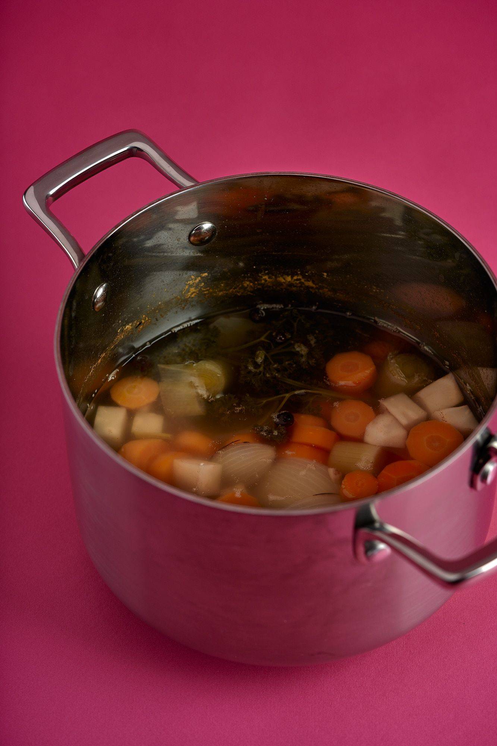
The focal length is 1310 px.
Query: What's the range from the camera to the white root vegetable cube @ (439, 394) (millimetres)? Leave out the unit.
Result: 715
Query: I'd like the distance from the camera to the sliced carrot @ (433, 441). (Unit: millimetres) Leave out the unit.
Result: 675
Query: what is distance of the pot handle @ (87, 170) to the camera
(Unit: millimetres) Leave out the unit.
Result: 684
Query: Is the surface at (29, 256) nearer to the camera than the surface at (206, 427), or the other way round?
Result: surface at (206, 427)
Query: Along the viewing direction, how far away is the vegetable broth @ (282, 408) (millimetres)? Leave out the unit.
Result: 708
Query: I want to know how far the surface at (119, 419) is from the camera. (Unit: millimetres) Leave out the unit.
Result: 701
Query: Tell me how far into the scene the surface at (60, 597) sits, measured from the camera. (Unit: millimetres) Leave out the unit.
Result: 669
